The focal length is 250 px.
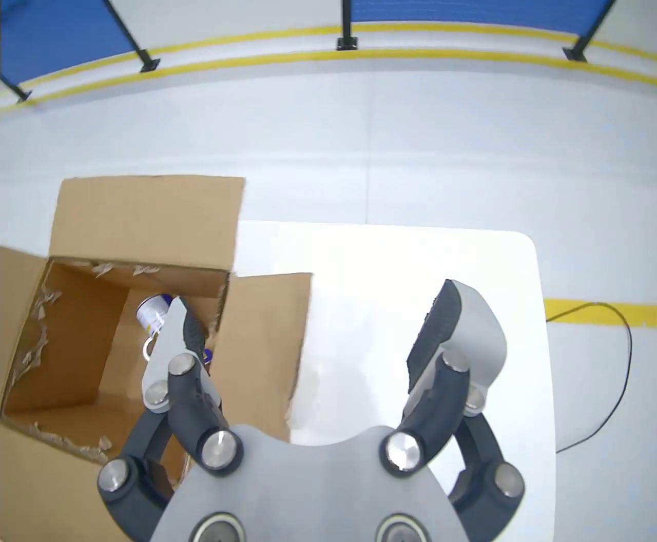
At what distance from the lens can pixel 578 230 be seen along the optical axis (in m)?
1.027

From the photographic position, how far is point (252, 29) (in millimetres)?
1595

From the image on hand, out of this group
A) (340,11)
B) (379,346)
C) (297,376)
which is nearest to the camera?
(297,376)

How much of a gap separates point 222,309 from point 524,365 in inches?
17.76

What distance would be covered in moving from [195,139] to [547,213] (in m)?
1.894

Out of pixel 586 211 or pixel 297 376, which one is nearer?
pixel 297 376

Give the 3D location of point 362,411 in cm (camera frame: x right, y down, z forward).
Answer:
(6.3, 21.5, 38.0)

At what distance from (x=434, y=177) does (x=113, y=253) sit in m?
1.280

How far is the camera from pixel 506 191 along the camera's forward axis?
1124 mm

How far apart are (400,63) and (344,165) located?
2.834 feet

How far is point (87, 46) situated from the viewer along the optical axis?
1596mm

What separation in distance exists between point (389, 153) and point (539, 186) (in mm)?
738

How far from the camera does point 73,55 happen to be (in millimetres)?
1634

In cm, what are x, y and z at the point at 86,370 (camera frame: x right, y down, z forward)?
(-40.3, 16.8, 40.9)

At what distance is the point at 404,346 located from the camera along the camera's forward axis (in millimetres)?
400

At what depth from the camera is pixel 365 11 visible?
1378mm

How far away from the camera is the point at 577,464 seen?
2.514ft

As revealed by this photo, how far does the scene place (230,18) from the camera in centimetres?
153.6

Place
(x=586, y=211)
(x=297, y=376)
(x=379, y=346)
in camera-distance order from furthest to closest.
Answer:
(x=586, y=211) > (x=379, y=346) > (x=297, y=376)

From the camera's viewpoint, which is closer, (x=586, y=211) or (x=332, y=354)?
(x=332, y=354)

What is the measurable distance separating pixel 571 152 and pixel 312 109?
140.5 cm

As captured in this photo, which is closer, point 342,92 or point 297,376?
point 297,376

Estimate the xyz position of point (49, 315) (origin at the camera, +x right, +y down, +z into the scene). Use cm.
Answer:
(-40.5, 6.2, 34.7)
